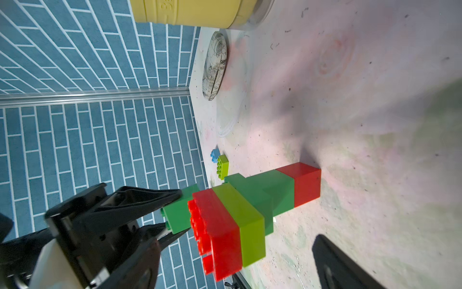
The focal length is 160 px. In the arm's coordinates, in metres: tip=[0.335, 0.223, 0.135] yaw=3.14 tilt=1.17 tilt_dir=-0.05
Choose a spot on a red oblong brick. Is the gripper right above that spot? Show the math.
Red oblong brick: at (217, 230)
Where the gripper would land: (368, 188)
Gap right in the image: about -0.013 m
Gap up in the image: about -0.002 m
Image right, in the arm's axes = (cos(yaw), sin(yaw)) = (cos(3.14), sin(3.14)) = (-1.000, 0.002)
Image up, in the arm's axes = (-sin(yaw), cos(yaw)) = (-0.002, -1.000)
Move = gap right * image right + gap up * image up = -0.013 * (-1.000, 0.002) + (-0.002) * (-0.002, -1.000) = (0.013, 0.002) m
Target = tip + move = (0.335, 0.223) + (0.013, 0.002) = (0.348, 0.225) m
Length of the move = sqrt(0.013^2 + 0.002^2) = 0.013 m
Lined up (within 0.02 m)? 0.013 < 0.02, so yes
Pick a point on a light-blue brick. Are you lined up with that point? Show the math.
Light-blue brick: at (214, 154)
Where the gripper would land: (368, 188)
Gap right in the image: about -0.389 m
Gap up in the image: about -0.140 m, ignoring height (the point only appears above the landing spot because of the viewpoint)
Image right, in the arm's axes = (cos(yaw), sin(yaw)) = (cos(3.14), sin(3.14)) = (-1.000, 0.002)
Image up, in the arm's axes = (-sin(yaw), cos(yaw)) = (-0.002, -1.000)
Move = gap right * image right + gap up * image up = -0.389 * (-1.000, 0.002) + (-0.140) * (-0.002, -1.000) = (0.389, 0.139) m
Target = tip + move = (0.335, 0.223) + (0.389, 0.139) = (0.724, 0.362) m
Length of the move = sqrt(0.389^2 + 0.139^2) = 0.413 m
Lined up (within 0.02 m)? 0.413 >= 0.02, so no
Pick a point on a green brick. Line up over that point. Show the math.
Green brick: at (177, 215)
Where the gripper would land: (368, 188)
Gap right in the image: about -0.079 m
Gap up in the image: about -0.041 m
Image right, in the arm's axes = (cos(yaw), sin(yaw)) = (cos(3.14), sin(3.14)) = (-1.000, 0.002)
Image up, in the arm's axes = (-sin(yaw), cos(yaw)) = (-0.002, -1.000)
Move = gap right * image right + gap up * image up = -0.079 * (-1.000, 0.002) + (-0.041) * (-0.002, -1.000) = (0.079, 0.041) m
Target = tip + move = (0.335, 0.223) + (0.079, 0.041) = (0.414, 0.264) m
Length of the move = sqrt(0.079^2 + 0.041^2) = 0.089 m
Lined up to begin with (within 0.02 m)? 0.089 >= 0.02, so no
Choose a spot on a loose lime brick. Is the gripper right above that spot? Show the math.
Loose lime brick: at (222, 166)
Where the gripper would land: (368, 188)
Gap right in the image: about -0.318 m
Gap up in the image: about -0.142 m, ignoring height (the point only appears above the landing spot because of the viewpoint)
Image right, in the arm's axes = (cos(yaw), sin(yaw)) = (cos(3.14), sin(3.14)) = (-1.000, 0.002)
Image up, in the arm's axes = (-sin(yaw), cos(yaw)) = (-0.002, -1.000)
Move = gap right * image right + gap up * image up = -0.318 * (-1.000, 0.002) + (-0.142) * (-0.002, -1.000) = (0.318, 0.141) m
Target = tip + move = (0.335, 0.223) + (0.318, 0.141) = (0.653, 0.364) m
Length of the move = sqrt(0.318^2 + 0.141^2) = 0.348 m
Lined up (within 0.02 m)? 0.348 >= 0.02, so no
